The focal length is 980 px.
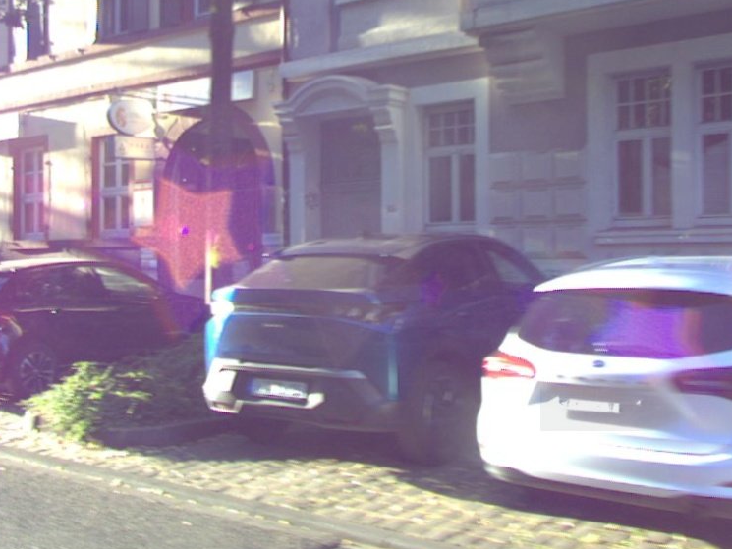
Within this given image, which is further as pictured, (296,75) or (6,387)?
(296,75)

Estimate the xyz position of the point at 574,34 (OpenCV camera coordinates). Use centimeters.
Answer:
(258, -292, 1245)

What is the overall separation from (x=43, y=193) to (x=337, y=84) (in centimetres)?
935

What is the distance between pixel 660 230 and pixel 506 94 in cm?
256

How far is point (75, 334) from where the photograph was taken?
1038 centimetres

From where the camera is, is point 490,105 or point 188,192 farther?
point 188,192

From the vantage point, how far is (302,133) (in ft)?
49.5

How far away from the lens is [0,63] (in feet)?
67.0

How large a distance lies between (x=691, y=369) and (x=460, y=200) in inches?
363

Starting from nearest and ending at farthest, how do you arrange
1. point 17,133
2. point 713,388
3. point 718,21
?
point 713,388 → point 718,21 → point 17,133

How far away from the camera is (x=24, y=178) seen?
20301mm

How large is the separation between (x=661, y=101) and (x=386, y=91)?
13.8 feet

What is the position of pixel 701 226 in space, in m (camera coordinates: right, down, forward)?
(3.90, -0.56, 11.87)

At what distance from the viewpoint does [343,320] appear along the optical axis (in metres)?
6.70

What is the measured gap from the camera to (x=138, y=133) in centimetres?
1702

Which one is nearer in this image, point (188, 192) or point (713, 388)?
point (713, 388)

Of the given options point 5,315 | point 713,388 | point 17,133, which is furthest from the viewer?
point 17,133

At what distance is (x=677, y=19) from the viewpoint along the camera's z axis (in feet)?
38.7

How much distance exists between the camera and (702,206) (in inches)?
467

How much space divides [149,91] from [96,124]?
1697 mm

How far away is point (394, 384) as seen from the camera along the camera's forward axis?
6.65m

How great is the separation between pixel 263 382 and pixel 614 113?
722 centimetres

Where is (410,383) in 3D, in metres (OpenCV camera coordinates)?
(0.29, 0.72, 6.78)
